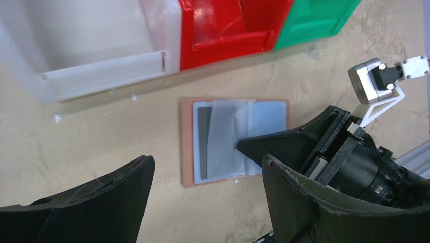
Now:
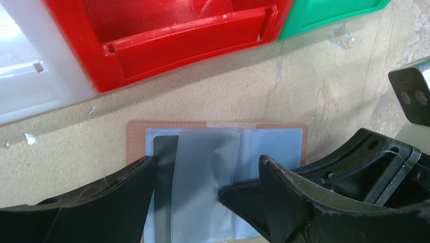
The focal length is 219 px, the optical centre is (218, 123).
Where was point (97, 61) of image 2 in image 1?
[188, 52]
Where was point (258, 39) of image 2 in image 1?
[262, 49]
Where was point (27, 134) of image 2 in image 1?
[132, 94]
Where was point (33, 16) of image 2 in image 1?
[176, 31]
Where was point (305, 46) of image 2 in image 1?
[289, 55]
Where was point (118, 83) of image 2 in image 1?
[191, 66]
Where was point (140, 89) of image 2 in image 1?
[192, 74]
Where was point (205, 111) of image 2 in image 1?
[227, 91]
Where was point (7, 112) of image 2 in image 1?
[142, 75]
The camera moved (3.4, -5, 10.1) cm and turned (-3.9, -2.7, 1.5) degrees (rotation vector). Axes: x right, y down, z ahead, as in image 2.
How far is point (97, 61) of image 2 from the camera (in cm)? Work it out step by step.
In image 1: (188, 52)
Lens distortion: small
With the camera's turn undone = (188, 52) rotated by (3.9, 2.7, -1.5) degrees = (196, 36)
Parallax in x = 196 − 97 = 99 px
Pixels from centre = 196 − 218 = -22 px
Depth = (focal length × move right − pixels from centre × move ahead) / parallax = (219 × 3.4 − (-22) × 10.1) / 99 = (744.6 − (-222.2)) / 99 = 966.8 / 99 = 9.8 cm
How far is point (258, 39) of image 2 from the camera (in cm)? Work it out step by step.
In image 1: (262, 49)
Lens distortion: small
With the camera's turn undone = (262, 49) rotated by (3.9, 2.7, -1.5) degrees = (272, 30)
Parallax in x = 272 − 258 = 14 px
Pixels from centre = 272 − 218 = 54 px
Depth = (focal length × move right − pixels from centre × move ahead) / parallax = (219 × 3.4 − 54 × 10.1) / 14 = (744.6 − 545.4) / 14 = 199.2 / 14 = 14.2 cm
